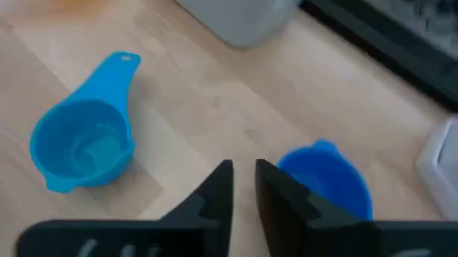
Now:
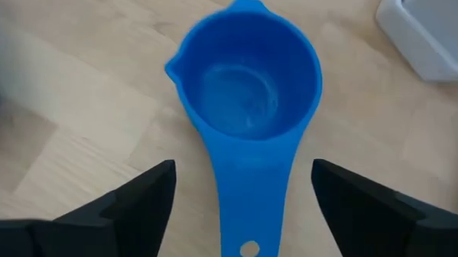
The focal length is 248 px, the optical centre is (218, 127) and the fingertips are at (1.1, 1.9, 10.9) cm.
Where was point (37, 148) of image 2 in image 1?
[147, 203]
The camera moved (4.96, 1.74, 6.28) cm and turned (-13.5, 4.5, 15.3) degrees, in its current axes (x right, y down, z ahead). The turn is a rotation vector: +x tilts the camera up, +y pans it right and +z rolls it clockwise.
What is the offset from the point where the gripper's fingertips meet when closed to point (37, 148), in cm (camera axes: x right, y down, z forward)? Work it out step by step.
Match in image 1: (147, 203)
Lens distortion: small
Corrected for the turn = (147, 203) rotated by (13.5, -4.5, -15.3) degrees = (144, 162)
Shift in x = 144 - 37 = 107 px
Pixels from centre = 144 - 218 = -74 px
Depth = (focal length * move right - pixels from centre * move ahead) / shift = (248 * 4.96 - (-74) * 6.28) / 107 = (1230.08 - (-464.72)) / 107 = 1694.8 / 107 = 15.8 cm
Right of the camera ≈ -11.7 cm
Down from the camera ≈ 1.4 cm
From the fingertips = (right, down, depth) - fingertips = (-11.7, 1.4, 15.8) - (1.1, 1.9, 10.9) = (-12.8, -0.5, 4.9) cm
Would closing now pinch that exact spot? no
